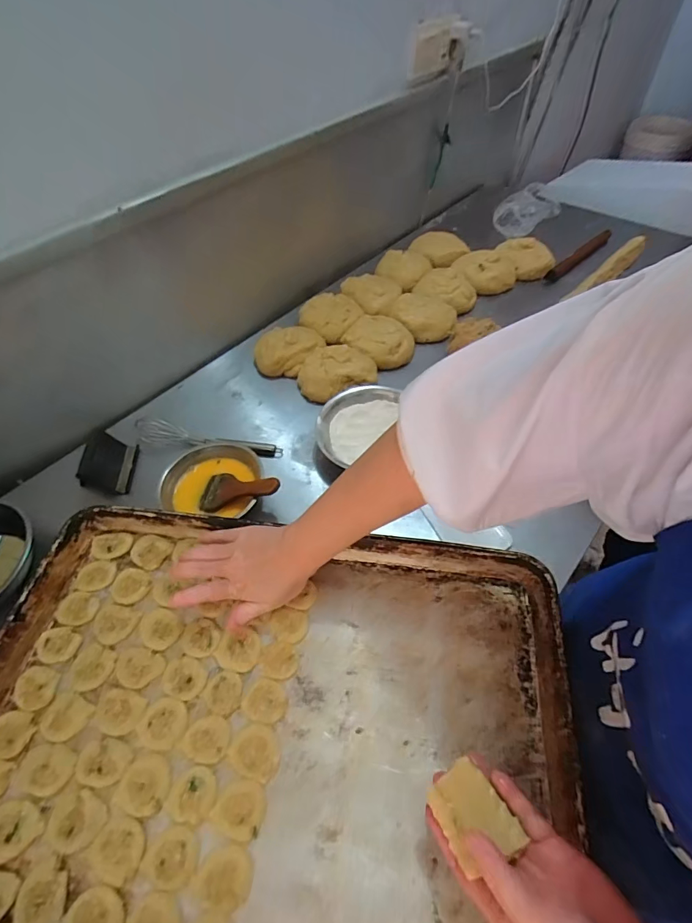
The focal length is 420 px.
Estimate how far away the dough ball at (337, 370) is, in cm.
84.8
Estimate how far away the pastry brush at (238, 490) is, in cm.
66.7
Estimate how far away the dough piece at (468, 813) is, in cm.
33.0
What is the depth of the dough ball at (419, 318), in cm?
93.6
